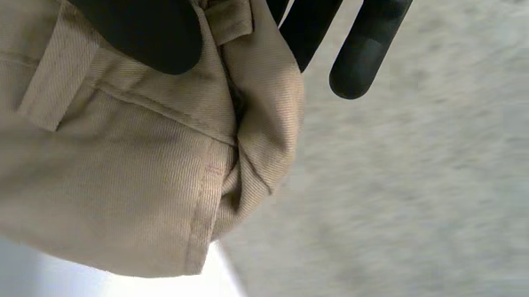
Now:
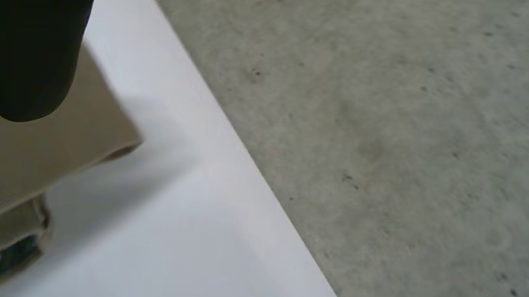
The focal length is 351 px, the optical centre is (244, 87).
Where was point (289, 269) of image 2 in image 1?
out of view
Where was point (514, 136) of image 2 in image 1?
[492, 276]
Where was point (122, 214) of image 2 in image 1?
out of view
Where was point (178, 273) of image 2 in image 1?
out of view
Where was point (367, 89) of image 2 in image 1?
[345, 213]
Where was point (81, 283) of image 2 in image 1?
out of view
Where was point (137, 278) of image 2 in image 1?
out of view
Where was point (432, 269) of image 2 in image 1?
out of view
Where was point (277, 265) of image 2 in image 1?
out of view
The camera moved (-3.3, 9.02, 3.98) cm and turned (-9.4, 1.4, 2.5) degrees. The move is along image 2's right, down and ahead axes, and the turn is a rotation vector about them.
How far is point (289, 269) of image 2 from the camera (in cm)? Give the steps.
Match in image 1: out of view, so can't triangulate
Estimated depth ≈ 40.5 cm
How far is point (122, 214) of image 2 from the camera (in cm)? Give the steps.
Match in image 1: out of view, so can't triangulate
Estimated depth ≈ 21.9 cm
